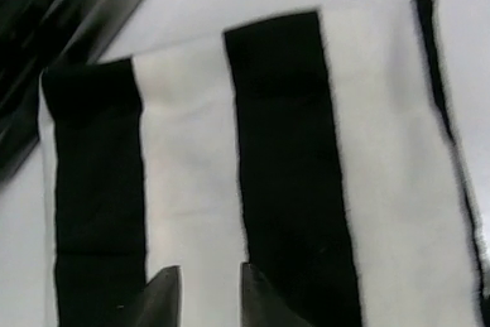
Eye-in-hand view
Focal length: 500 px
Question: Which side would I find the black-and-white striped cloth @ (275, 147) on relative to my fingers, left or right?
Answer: right

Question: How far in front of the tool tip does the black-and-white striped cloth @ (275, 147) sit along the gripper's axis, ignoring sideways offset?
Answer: 5.0 inches

